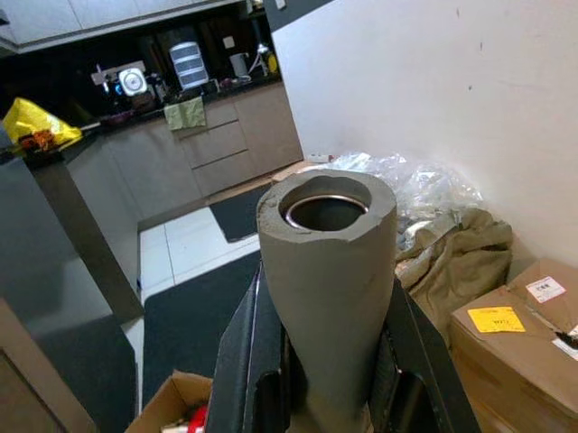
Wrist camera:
### How far away does point (37, 407) sit from the point where this was shot in mm? Tell me briefly.
The z-distance from the camera to point (37, 407) is 833 mm.

### Give the depth of the hollow grey handle relative to the camera. Report lengths in mm. Tell me briefly. If it isn't there, say "n/a".
The hollow grey handle has a depth from the camera of 58 mm.

